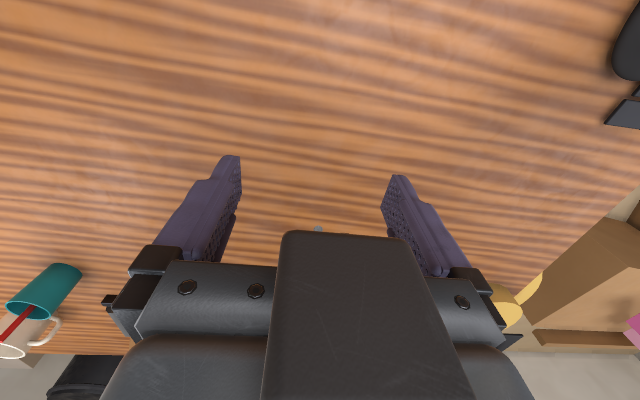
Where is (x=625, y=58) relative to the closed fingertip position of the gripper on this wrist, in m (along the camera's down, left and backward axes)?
(-0.157, -0.364, -0.127)

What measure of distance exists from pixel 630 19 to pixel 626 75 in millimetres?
61

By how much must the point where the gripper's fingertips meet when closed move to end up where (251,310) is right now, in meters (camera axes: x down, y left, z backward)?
(0.039, 0.015, 0.097)

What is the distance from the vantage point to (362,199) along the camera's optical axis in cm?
42.5

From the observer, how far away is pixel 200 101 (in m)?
0.318

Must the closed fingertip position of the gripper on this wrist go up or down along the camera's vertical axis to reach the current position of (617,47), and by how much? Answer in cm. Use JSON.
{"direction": "up", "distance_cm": 17.0}

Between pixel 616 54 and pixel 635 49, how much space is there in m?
0.014

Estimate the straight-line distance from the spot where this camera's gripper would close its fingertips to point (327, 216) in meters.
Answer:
0.291

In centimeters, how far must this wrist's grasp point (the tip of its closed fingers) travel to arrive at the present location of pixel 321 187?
24.9

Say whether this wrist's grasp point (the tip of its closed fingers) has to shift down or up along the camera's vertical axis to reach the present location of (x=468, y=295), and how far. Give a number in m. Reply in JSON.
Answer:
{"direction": "down", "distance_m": 0.040}

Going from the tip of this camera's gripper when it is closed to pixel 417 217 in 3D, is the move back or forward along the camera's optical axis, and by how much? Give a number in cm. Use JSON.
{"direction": "back", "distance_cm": 3.7}

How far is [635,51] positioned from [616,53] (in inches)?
0.57

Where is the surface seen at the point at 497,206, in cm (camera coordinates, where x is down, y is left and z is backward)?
(1.2, -32.7, -44.4)

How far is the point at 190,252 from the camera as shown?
0.085 m

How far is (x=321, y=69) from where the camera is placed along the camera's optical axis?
0.984ft

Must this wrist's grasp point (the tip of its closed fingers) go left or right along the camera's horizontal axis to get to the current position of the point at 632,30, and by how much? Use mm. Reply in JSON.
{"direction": "right", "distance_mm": 356}

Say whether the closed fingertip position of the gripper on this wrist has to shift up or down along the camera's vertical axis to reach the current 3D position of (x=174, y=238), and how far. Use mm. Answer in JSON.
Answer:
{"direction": "down", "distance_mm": 25}

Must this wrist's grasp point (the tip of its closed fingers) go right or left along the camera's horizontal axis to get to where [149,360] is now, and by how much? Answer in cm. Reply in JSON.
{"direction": "left", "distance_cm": 3.2}

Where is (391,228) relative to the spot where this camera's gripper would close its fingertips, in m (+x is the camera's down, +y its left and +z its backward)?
(0.028, -0.046, 0.012)

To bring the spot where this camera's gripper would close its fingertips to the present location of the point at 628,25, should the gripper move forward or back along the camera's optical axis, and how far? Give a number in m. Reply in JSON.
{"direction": "forward", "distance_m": 0.116}
